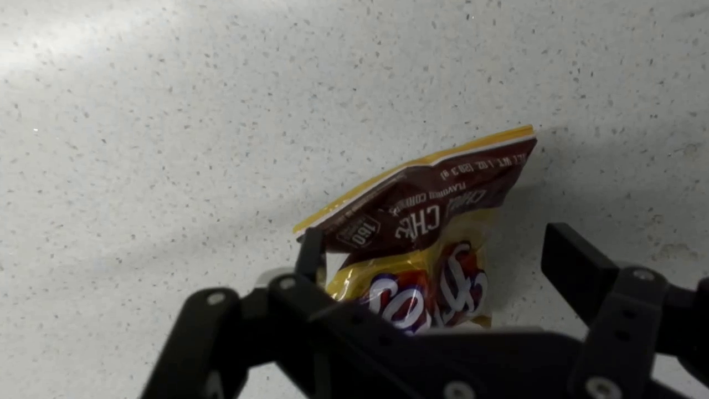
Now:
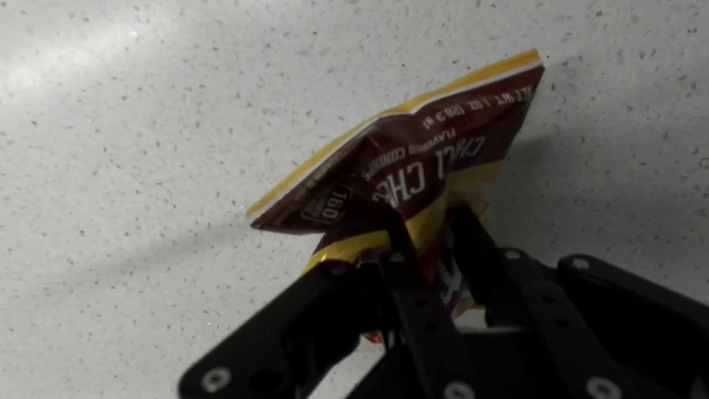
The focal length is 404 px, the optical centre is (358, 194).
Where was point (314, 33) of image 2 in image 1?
[354, 89]
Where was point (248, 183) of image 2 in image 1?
[284, 205]
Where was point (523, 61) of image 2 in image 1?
[521, 133]
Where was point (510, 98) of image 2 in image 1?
[509, 162]
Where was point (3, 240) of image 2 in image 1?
[60, 237]
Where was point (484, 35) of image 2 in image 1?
[492, 104]
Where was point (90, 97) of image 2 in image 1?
[156, 123]
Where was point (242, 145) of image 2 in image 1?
[283, 174]
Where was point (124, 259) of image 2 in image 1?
[167, 262]
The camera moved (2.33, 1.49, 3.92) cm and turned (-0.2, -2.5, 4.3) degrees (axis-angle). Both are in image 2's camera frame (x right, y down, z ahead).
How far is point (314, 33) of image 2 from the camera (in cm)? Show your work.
Match in image 1: (354, 89)
Lens distortion: small
Without the rotation = (354, 89) rotated by (0.2, 2.5, -4.3) degrees = (364, 87)
Disparity in y = 87 - 33 = 54 px
Pixels from centre = 87 - 194 = -107 px
Depth = (focal length * move down - pixels from centre * move ahead) / disparity = (404 * 1.49 - (-107) * 3.92) / 54 = (601.96 - (-419.44)) / 54 = 1021.4 / 54 = 18.9 cm
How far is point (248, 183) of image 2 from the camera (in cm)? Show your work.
Match in image 1: (284, 205)
Lens distortion: small
Without the rotation = (284, 205) rotated by (0.2, 2.5, -4.3) degrees = (303, 208)
Disparity in x = 303 - 248 = 55 px
Pixels from centre = 303 - 358 = -55 px
Depth = (focal length * move right - pixels from centre * move ahead) / disparity = (404 * 2.33 - (-55) * 3.92) / 55 = (941.32 - (-215.6)) / 55 = 1156.92 / 55 = 21.0 cm
